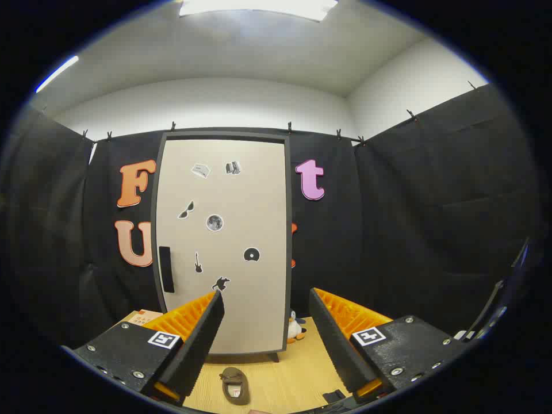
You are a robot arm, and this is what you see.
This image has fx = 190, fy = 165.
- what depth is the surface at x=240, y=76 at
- 130.6 cm
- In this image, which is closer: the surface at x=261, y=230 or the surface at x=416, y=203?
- the surface at x=261, y=230
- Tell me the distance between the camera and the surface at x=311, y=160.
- 119.8 cm
